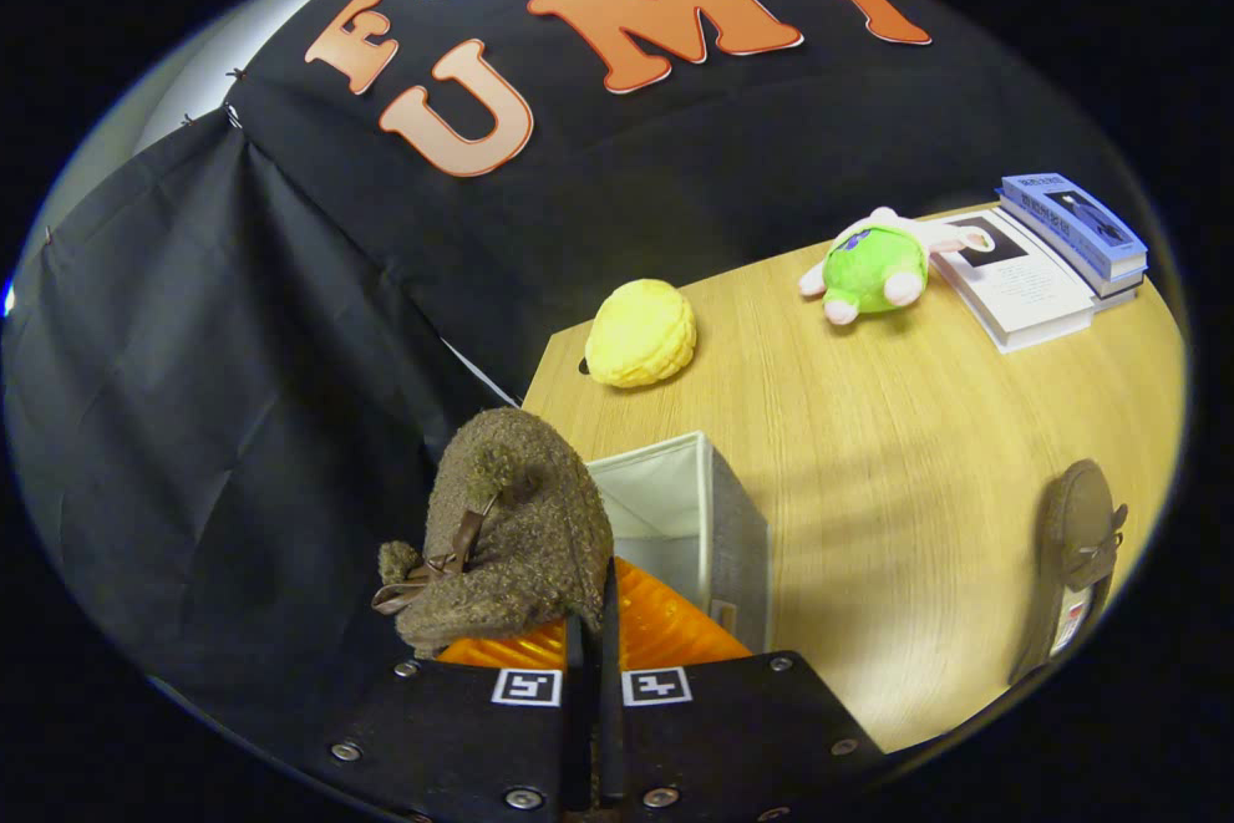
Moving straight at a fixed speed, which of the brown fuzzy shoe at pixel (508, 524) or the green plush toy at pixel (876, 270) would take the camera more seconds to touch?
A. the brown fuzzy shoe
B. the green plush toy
B
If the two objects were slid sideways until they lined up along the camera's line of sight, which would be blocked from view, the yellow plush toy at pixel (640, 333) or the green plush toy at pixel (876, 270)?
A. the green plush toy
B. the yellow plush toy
B
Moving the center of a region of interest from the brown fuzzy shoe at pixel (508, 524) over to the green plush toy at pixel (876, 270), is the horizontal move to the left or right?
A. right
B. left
A
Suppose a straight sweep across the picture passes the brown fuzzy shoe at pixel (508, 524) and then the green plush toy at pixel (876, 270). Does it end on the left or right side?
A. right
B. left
A
